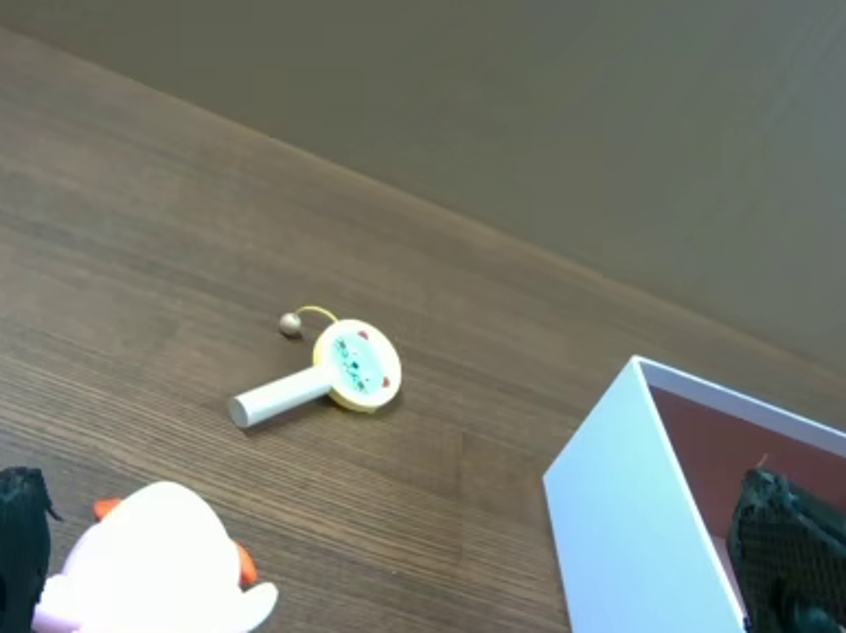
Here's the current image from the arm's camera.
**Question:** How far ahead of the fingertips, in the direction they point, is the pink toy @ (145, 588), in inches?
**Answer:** About 2.8 in

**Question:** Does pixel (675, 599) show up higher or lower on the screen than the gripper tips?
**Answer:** Lower

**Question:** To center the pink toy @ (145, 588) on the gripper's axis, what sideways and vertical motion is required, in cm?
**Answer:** Left 7.2 cm, then down 10.7 cm

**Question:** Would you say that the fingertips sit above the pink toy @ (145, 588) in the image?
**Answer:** Yes

